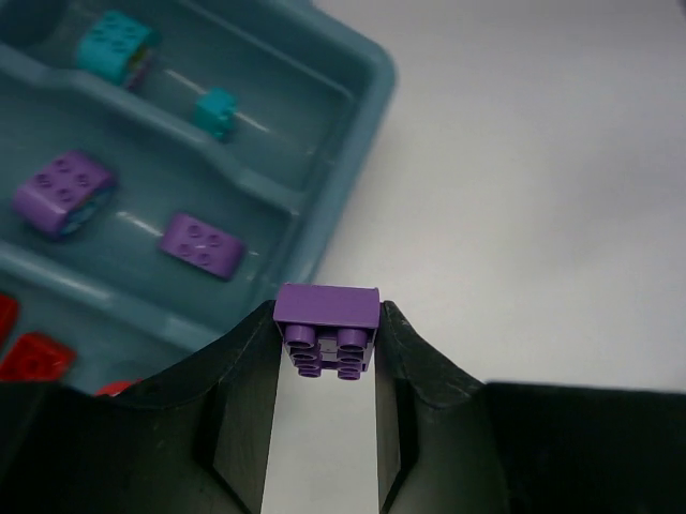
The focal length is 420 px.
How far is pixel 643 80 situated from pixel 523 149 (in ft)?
0.81

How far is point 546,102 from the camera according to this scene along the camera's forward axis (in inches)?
19.45

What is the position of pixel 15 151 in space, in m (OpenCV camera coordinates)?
(-0.241, -0.083, 0.308)

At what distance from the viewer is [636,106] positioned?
1.772ft

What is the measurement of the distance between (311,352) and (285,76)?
0.29m

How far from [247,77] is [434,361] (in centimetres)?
34.7

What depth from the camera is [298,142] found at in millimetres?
374

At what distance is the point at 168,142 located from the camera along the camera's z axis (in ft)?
0.95

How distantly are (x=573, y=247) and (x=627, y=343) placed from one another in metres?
0.12

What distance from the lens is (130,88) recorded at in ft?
1.10

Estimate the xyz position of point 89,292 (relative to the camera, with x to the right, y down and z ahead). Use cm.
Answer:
(-14.6, 1.7, 24.4)

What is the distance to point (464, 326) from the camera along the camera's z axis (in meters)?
0.40

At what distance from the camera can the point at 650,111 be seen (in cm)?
54.6

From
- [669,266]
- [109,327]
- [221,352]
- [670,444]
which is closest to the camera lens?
[670,444]

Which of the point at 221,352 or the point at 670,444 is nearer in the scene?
the point at 670,444

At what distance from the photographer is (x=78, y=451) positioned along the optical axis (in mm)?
42

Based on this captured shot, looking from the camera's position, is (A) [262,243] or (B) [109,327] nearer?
(B) [109,327]
